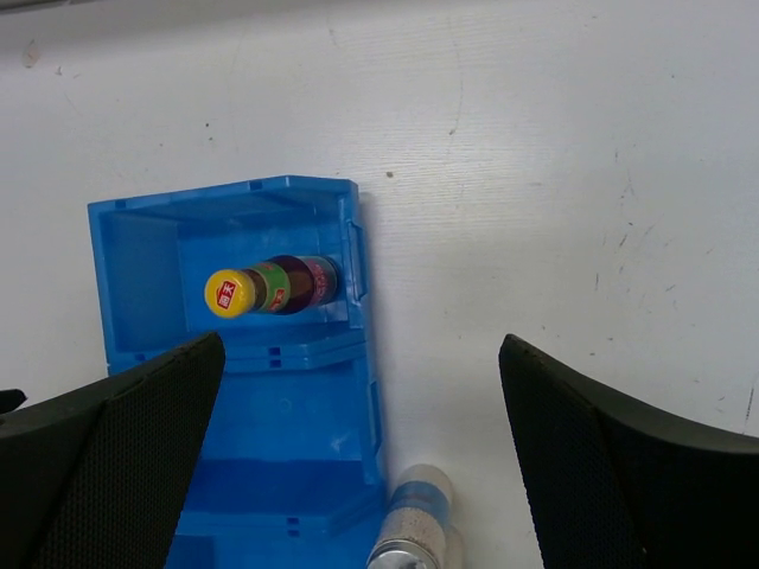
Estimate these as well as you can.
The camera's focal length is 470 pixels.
Q1. Is the bottle at 288,283 less than 9.2 centimeters from where the fingers end?
A1. No.

Q2. I want to know the distance between the gripper fingertips and the blue bin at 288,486.
A2. 35.8 centimeters.

Q3. How far off is the yellow cap from the hand's fingertips?
A3. 18.6 centimeters.

